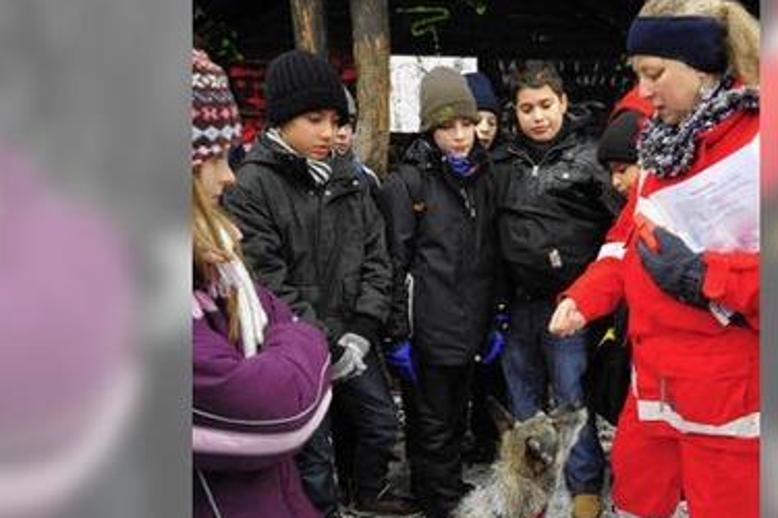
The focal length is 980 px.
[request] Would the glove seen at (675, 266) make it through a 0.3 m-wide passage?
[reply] yes
